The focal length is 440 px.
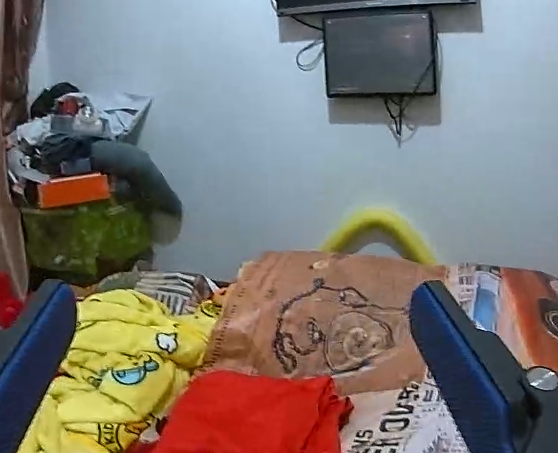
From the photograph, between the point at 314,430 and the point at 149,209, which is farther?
the point at 149,209

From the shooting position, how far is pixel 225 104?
171.7cm

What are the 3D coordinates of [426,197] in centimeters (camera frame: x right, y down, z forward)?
(53.7, -9.6, 154.5)

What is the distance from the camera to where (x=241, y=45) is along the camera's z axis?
1622 mm

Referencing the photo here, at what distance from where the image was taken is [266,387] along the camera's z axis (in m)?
0.678

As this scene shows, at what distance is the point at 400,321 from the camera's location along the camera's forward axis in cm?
81.2

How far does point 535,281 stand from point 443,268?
217mm

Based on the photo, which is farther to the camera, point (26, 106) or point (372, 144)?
point (26, 106)

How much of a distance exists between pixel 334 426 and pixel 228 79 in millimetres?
1441

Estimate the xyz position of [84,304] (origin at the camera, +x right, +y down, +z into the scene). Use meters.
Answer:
(-0.355, 0.153, 0.757)

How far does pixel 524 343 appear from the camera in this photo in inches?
26.72

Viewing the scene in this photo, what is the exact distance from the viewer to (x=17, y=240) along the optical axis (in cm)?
168.2

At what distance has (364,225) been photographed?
5.354ft

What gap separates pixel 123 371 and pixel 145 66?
5.044 ft

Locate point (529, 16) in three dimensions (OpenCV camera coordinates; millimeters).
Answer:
(887, -680, 1219)

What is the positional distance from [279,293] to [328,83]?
910mm

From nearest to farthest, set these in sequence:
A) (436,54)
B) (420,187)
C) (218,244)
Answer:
(436,54)
(420,187)
(218,244)

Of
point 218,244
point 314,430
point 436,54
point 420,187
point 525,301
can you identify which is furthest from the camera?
point 218,244

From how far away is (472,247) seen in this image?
5.039 ft

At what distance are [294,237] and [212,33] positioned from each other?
88.7 centimetres

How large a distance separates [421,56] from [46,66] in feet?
6.089

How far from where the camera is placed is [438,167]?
4.919ft

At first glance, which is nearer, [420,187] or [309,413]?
[309,413]
